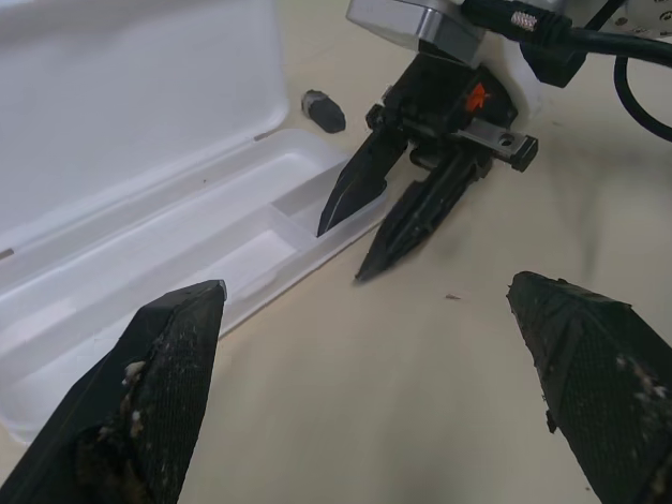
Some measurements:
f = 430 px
[INFO] foreground pick, the spot at pixel (311, 256) vs the spot at pixel (450, 95): The spot at pixel (450, 95)
[INFO] farther object (the spot at pixel (240, 220) | the spot at pixel (578, 390)): The spot at pixel (240, 220)
[INFO] the spot at pixel (177, 312) z-depth: 0.075 m
[INFO] camera range to the spot at pixel (115, 383): 0.061 m
[INFO] real distance the spot at pixel (450, 95) to the spot at pixel (240, 220): 0.131 m
[INFO] the spot at pixel (366, 161) depth from viewpoint: 0.232 m
[INFO] true distance the spot at pixel (578, 390) to the spot at pixel (115, 383): 0.076 m
